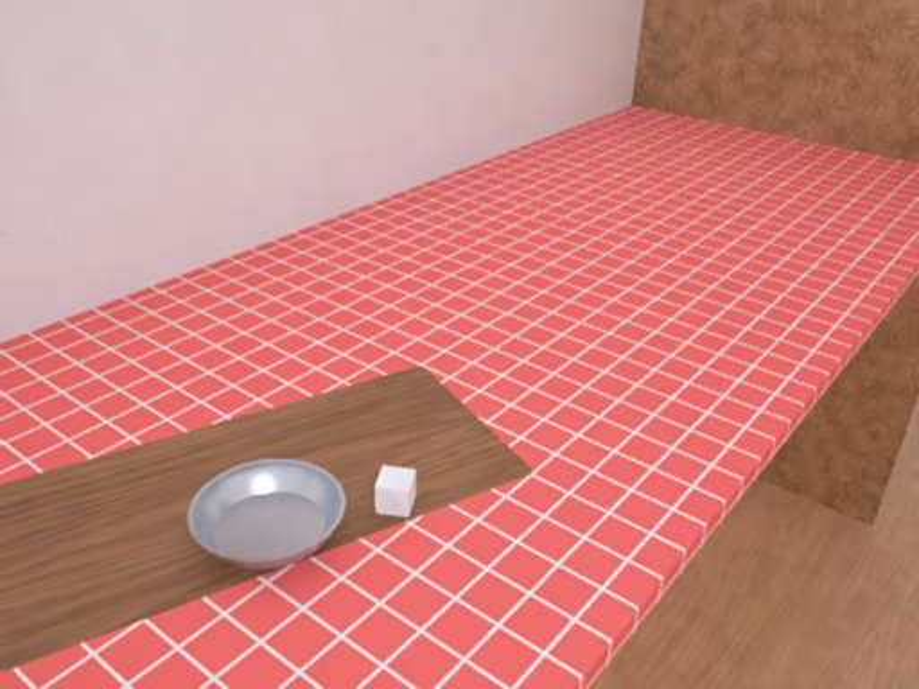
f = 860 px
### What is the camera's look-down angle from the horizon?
~30 deg

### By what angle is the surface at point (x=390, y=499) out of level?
~90 deg

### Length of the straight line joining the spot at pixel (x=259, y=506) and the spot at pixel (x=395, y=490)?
~0.12 m

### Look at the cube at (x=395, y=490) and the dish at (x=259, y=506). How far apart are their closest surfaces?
~0.03 m

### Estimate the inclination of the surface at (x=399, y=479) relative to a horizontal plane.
~1 deg

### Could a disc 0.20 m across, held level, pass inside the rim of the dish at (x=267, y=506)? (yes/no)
No

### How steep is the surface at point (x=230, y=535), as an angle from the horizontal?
~0 deg

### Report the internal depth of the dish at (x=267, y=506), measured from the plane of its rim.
~0.02 m

